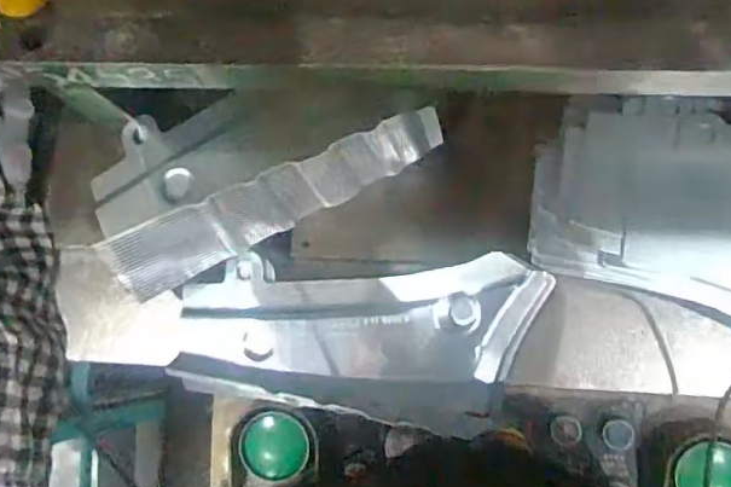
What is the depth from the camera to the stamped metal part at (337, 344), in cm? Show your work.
Edge pixels: (182, 293), (519, 349)
Real size across the view ~ 30.0 cm
Apparent size = sqrt((519 - 182)**2 + (349 - 293)**2) = 342 px
Focal length ~ 680 px
Distance = focal length * real size / apparent size = 680 * 30.0 / 342 = 59.6 cm
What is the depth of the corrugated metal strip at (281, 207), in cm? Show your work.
Edge pixels: (114, 275), (442, 128)
Real size across the view ~ 28.6 cm
Apparent size = sqrt((442 - 114)**2 + (275 - 128)**2) = 359 px
Distance = focal length * real size / apparent size = 680 * 28.6 / 359 = 54.2 cm
